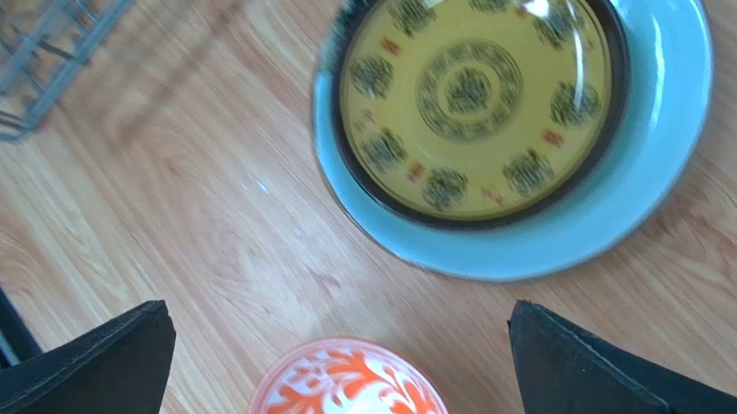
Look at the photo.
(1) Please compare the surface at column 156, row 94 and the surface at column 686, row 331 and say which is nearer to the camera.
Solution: The nearer one is the surface at column 686, row 331.
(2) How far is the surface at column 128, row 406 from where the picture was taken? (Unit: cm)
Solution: Depth: 11.5 centimeters.
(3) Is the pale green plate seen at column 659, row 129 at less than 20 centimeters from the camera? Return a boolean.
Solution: false
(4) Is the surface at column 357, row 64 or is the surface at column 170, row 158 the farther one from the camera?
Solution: The surface at column 170, row 158 is deeper.
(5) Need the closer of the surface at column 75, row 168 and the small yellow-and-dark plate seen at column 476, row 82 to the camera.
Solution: The small yellow-and-dark plate seen at column 476, row 82, by the look of it.
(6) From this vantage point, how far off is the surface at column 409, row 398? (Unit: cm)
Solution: That's 31.4 centimeters.
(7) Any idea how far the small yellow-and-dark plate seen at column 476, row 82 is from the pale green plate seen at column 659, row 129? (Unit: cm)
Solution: Straight line: 9.2 centimeters.
